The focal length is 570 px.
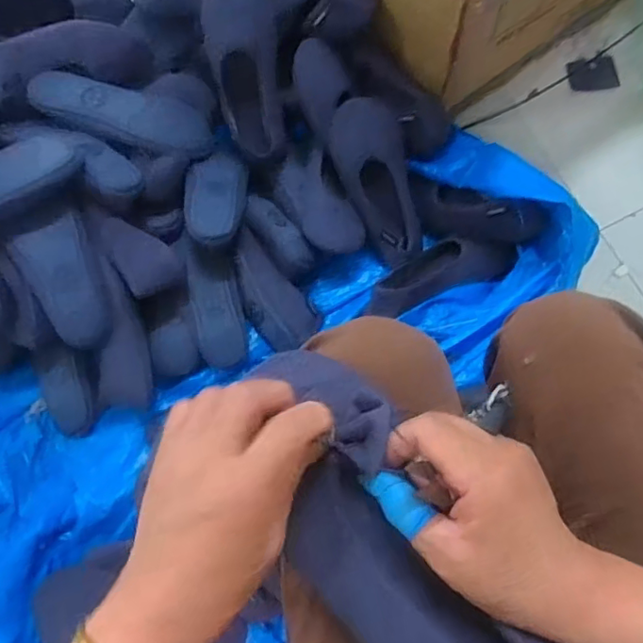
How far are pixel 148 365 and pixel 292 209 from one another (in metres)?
0.320

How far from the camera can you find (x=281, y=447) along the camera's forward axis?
0.275 metres

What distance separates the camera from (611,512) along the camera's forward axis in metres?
0.357

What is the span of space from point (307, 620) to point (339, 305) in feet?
1.968

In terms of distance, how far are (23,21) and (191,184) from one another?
1.114 feet

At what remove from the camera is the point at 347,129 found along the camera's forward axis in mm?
816

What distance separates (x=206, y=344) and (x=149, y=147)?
11.59 inches

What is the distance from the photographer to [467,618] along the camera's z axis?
0.284 m

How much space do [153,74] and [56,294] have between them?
1.174 feet

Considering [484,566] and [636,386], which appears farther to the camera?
[636,386]

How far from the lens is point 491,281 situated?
0.866m

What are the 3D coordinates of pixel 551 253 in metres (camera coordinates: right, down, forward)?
(0.320, -0.095, 0.796)

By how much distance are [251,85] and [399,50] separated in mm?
227

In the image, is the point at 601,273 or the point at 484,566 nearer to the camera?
the point at 484,566

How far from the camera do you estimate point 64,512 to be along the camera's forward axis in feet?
2.685

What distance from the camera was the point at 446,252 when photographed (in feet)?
2.839

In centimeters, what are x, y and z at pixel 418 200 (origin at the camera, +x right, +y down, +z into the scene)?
(15.0, -18.9, 89.0)

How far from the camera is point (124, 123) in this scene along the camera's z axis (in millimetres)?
818

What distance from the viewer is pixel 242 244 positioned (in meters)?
0.843

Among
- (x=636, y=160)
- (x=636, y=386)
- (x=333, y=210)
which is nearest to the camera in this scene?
(x=636, y=386)

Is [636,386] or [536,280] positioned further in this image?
[536,280]

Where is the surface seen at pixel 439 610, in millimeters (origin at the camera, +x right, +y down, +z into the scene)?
(59, 144, 285)

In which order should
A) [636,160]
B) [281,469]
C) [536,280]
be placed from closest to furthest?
[281,469], [536,280], [636,160]
